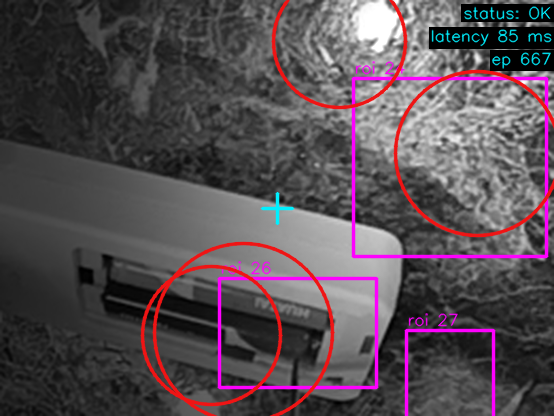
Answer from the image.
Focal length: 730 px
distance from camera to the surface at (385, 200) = 16.1 cm
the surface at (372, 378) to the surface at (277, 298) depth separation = 2.7 cm
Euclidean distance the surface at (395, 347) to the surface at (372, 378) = 1.0 cm
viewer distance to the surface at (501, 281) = 14.7 cm
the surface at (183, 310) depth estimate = 14.2 cm
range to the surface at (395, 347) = 15.8 cm
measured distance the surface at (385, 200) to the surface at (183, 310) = 5.2 cm
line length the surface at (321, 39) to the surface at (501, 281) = 7.0 cm
